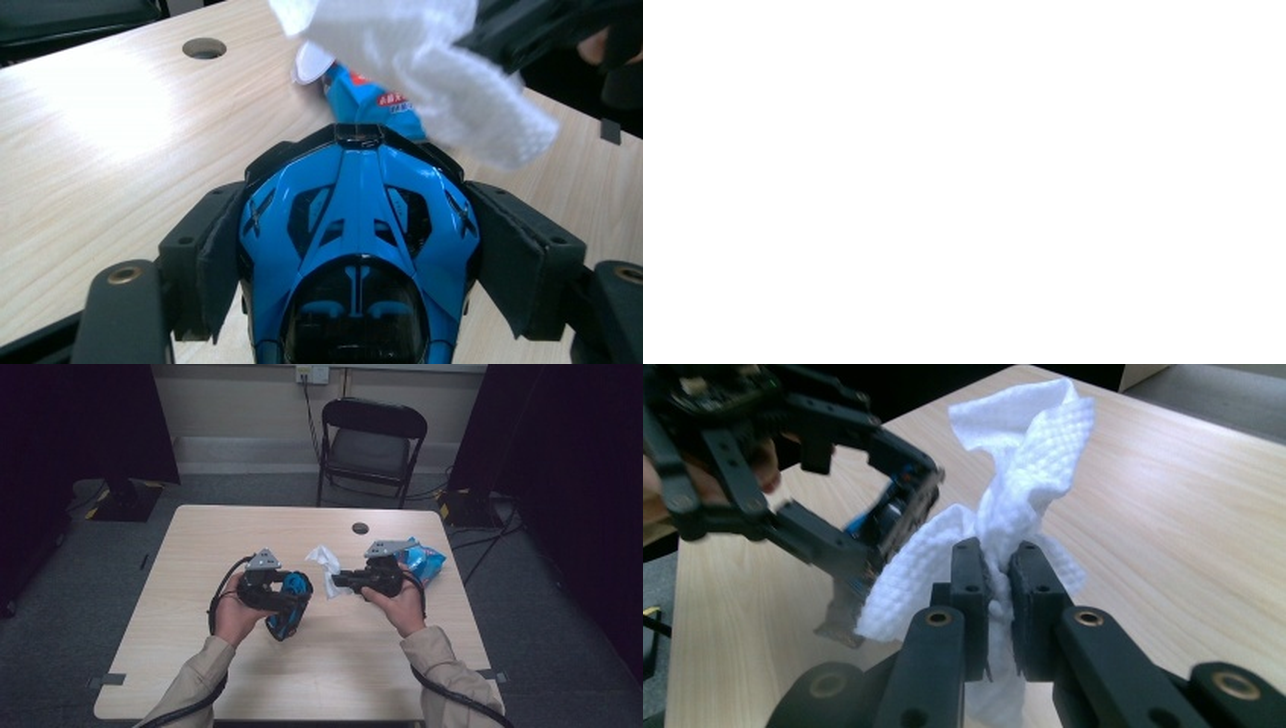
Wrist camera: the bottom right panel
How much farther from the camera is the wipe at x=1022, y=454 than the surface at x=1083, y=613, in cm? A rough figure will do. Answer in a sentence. Along the viewing axis, the wipe at x=1022, y=454 lies beyond the surface at x=1083, y=613 by 3 centimetres.
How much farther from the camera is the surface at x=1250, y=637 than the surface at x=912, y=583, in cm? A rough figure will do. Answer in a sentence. Along the viewing axis, the surface at x=1250, y=637 lies beyond the surface at x=912, y=583 by 10 centimetres.
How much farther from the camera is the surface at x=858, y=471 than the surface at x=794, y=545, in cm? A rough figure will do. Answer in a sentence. Along the viewing axis, the surface at x=858, y=471 lies beyond the surface at x=794, y=545 by 32 centimetres.
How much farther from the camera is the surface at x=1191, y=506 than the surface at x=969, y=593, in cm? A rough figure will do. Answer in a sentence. Along the viewing axis, the surface at x=1191, y=506 lies beyond the surface at x=969, y=593 by 23 centimetres.
